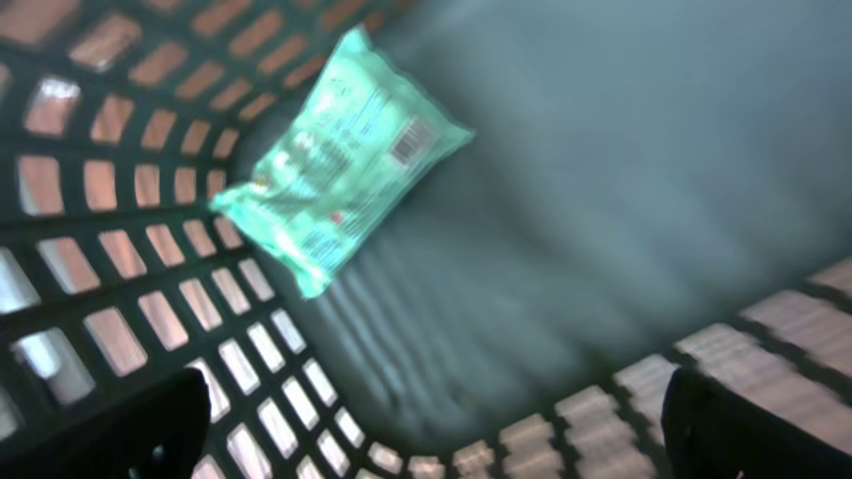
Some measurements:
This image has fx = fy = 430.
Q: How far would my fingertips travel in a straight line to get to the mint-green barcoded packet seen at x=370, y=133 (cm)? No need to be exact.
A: 17 cm
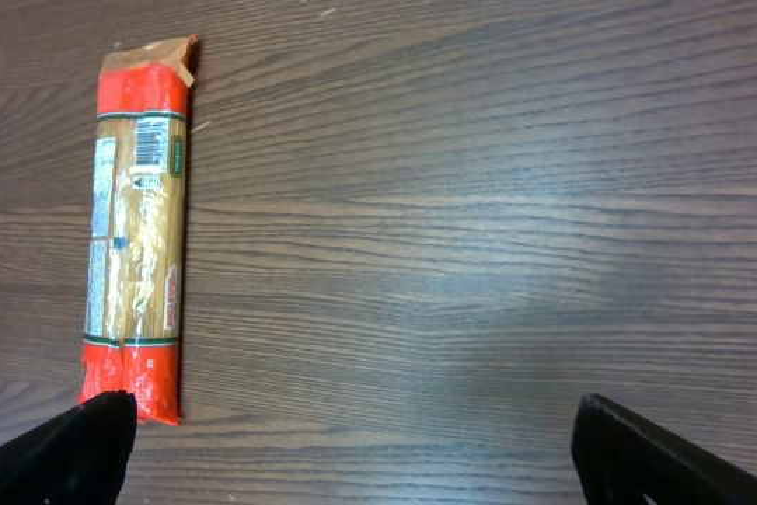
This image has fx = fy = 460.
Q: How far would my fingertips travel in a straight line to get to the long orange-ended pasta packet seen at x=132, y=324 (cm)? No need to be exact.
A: 31 cm
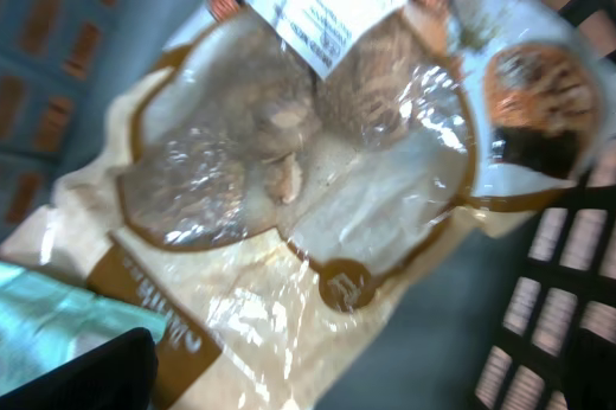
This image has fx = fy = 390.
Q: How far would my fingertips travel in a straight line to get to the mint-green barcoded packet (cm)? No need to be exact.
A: 14 cm
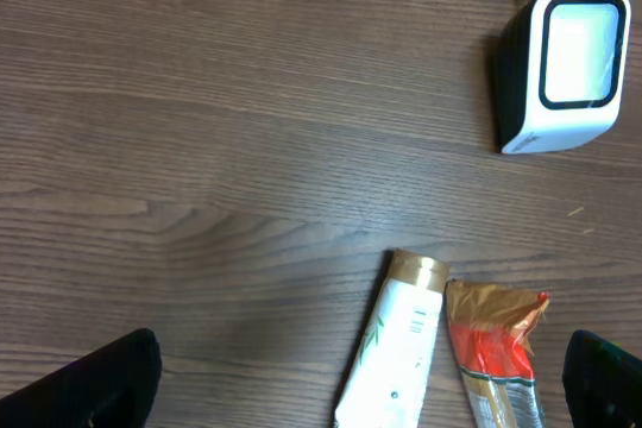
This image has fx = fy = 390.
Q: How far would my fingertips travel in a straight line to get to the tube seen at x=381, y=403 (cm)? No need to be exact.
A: 23 cm
